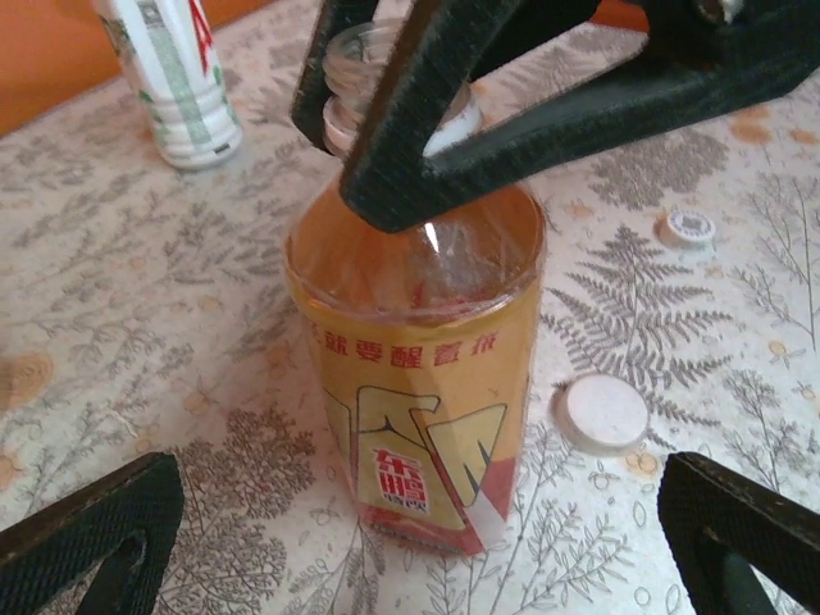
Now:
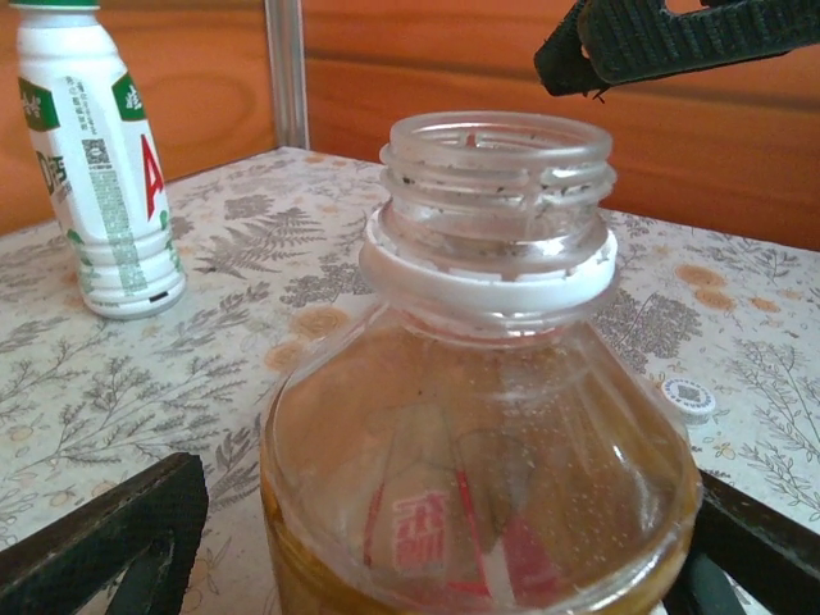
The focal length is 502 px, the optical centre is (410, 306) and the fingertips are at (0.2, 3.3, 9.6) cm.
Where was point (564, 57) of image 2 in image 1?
out of view
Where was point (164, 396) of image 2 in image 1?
[239, 233]
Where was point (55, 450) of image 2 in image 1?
[165, 274]
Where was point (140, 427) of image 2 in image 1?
[224, 256]
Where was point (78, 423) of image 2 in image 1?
[177, 254]
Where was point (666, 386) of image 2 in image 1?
[672, 217]
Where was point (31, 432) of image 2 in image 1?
[145, 262]
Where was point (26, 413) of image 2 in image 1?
[137, 248]
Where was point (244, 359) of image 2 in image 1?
[299, 201]
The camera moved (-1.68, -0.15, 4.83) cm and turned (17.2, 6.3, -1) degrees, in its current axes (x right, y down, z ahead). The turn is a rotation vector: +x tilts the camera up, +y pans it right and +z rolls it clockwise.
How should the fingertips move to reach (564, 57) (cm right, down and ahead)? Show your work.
In image 1: out of view, so can't triangulate
Estimated depth: about 16.2 cm
Right of the camera = (x - centre x) * depth / focal length = (564 - 410) * 16.2 / 502 = 5.0 cm
Down from the camera = (y - centre y) * depth / focal length = (57 - 306) * 16.2 / 502 = -8.0 cm
Offset = (right, down, depth) - fingertips = (5.0, -8.0, 16.2) - (0.2, 3.3, 9.6) = (4.8, -11.3, 6.6) cm
Would the fingertips close on that exact spot? no
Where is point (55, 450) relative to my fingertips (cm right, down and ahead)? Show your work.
In image 1: (165, 274)
Lens distortion: small
Without the rotation = (165, 274) rotated by (-17.2, -6.3, 1) degrees = (84, 425)
Disparity in x = 84 - 55 = 29 px
Pixels from centre = 84 - 410 = -326 px
Depth = (focal length * move right - pixels from centre * move ahead) / disparity = (502 * (-1.68) - (-326) * 4.83) / 29 = (-843.36 - (-1574.58)) / 29 = 731.22 / 29 = 25.2 cm
Right of the camera: about -18.1 cm
Down from the camera: about 7.3 cm
Offset = (right, down, depth) - fingertips = (-18.1, 7.3, 25.2) - (0.2, 3.3, 9.6) = (-18.3, 4.0, 15.6) cm
Would the fingertips close on that exact spot? no
